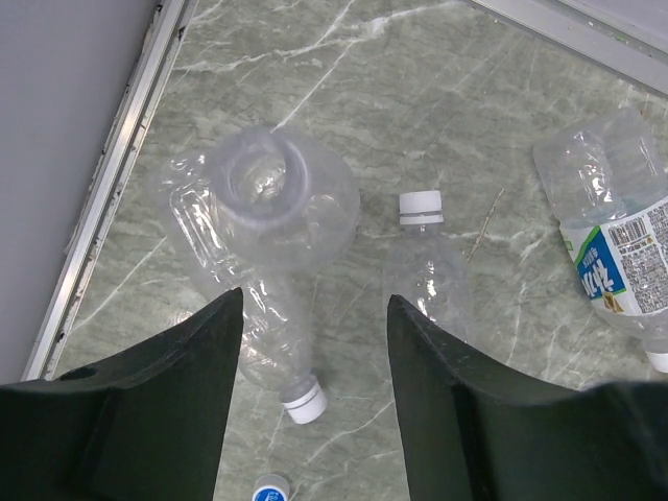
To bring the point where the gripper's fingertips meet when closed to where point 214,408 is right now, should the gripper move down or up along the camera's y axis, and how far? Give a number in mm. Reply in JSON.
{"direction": "down", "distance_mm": 25}

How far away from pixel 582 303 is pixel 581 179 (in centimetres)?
11.9

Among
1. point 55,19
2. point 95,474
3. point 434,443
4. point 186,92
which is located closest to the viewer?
point 95,474

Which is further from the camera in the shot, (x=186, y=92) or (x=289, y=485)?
(x=289, y=485)

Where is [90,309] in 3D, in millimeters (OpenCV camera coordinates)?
(-199, 46, 333)

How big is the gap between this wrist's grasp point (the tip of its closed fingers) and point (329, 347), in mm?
200

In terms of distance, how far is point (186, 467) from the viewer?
0.091 m

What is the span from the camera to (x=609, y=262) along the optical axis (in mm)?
283

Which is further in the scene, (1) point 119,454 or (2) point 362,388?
(2) point 362,388

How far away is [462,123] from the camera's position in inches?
12.81

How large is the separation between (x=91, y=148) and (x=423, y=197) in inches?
10.83

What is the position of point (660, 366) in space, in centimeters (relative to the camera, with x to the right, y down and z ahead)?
(24.9, 8.6, 30.7)

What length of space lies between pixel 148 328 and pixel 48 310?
0.106 metres

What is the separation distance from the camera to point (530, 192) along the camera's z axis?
1.087 ft

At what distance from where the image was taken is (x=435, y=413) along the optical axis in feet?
0.262

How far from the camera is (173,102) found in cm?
32.0

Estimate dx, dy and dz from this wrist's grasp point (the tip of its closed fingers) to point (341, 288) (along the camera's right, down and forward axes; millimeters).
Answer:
(13, 11, 186)

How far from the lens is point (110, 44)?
0.311 metres

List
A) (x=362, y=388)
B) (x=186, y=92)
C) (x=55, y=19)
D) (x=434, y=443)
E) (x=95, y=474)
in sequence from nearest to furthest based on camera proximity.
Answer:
1. (x=95, y=474)
2. (x=434, y=443)
3. (x=55, y=19)
4. (x=186, y=92)
5. (x=362, y=388)

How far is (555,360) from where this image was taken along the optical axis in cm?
34.5

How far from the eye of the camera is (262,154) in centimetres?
30.9

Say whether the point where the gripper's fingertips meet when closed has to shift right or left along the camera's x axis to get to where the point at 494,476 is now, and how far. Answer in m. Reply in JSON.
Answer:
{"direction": "right", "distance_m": 0.029}

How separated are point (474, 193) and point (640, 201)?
0.110 m

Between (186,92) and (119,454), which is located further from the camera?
(186,92)

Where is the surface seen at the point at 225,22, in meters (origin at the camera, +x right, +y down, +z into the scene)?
(-0.083, -0.180, 0.315)

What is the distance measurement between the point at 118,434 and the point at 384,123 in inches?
11.90

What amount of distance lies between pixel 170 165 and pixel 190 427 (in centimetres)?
27.3
